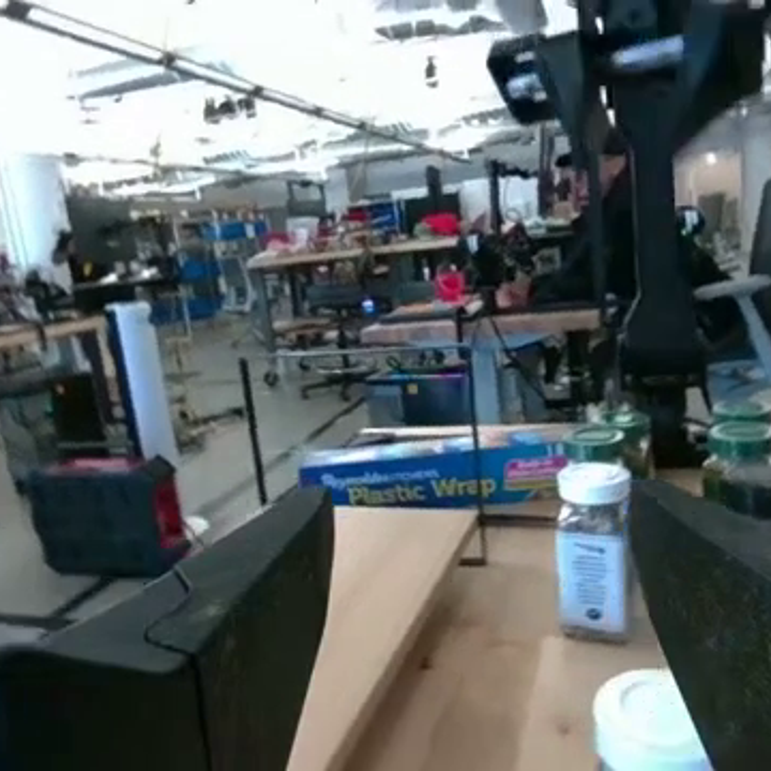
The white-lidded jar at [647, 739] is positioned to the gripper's right.
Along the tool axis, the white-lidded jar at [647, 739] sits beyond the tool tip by 6.5 cm.
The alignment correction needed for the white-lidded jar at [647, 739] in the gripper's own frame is 5.8 cm right and 11.6 cm down.
